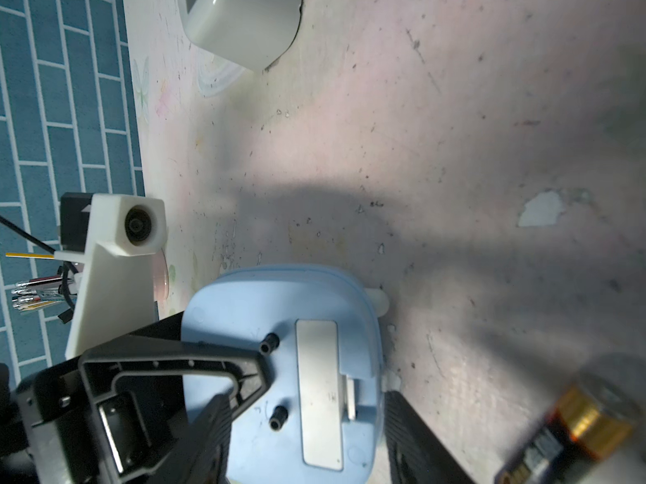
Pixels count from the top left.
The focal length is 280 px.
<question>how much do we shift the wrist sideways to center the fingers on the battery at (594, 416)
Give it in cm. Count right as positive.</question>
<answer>+7.7</answer>
